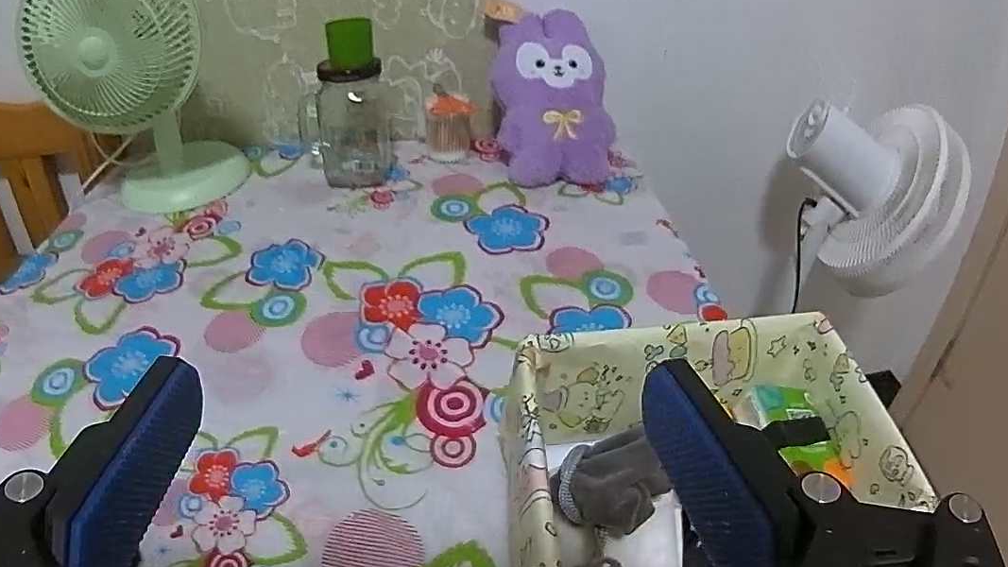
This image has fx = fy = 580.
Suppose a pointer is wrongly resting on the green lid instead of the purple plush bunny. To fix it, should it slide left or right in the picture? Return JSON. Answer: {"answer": "right"}
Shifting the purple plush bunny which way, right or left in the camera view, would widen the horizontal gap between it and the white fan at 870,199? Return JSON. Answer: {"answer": "left"}
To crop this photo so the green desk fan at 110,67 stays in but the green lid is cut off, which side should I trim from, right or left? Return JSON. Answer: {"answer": "right"}
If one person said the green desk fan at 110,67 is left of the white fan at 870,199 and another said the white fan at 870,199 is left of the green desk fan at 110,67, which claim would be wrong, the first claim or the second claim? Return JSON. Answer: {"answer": "the second claim"}
